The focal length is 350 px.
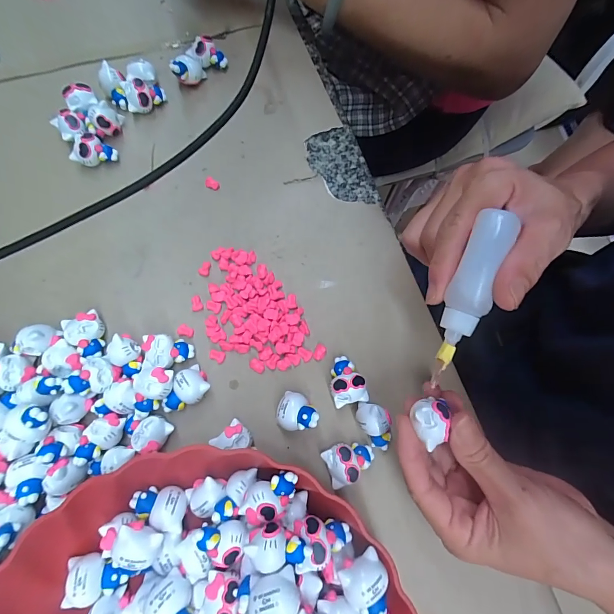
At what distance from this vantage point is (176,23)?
1.161 feet

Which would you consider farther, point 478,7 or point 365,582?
point 478,7

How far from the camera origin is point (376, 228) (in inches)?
11.74

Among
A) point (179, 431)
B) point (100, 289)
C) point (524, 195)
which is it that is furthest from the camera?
point (100, 289)

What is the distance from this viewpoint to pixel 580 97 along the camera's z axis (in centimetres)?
56.6

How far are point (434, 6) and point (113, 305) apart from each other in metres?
0.362

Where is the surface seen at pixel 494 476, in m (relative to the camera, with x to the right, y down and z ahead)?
(0.103, 0.093, 0.191)

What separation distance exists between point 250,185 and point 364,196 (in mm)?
102

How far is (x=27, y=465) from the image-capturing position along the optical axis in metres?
0.229

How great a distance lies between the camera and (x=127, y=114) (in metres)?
0.317

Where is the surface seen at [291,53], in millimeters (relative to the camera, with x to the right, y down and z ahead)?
(-16, -252, 345)

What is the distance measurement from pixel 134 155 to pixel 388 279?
25.1 centimetres

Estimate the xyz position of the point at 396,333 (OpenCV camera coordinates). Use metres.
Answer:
(0.073, 0.021, 0.281)

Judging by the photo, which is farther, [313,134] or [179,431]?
[313,134]

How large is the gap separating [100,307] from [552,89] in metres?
0.698

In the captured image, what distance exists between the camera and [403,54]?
12.36 inches

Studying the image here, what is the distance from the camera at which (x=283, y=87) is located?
1.089 feet

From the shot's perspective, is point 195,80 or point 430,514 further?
point 195,80

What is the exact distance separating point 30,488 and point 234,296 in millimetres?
181

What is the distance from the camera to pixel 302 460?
25.1cm

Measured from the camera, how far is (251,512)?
7.83 inches

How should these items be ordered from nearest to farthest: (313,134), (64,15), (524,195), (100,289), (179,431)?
(524,195), (179,431), (100,289), (313,134), (64,15)

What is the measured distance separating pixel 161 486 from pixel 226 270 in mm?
162
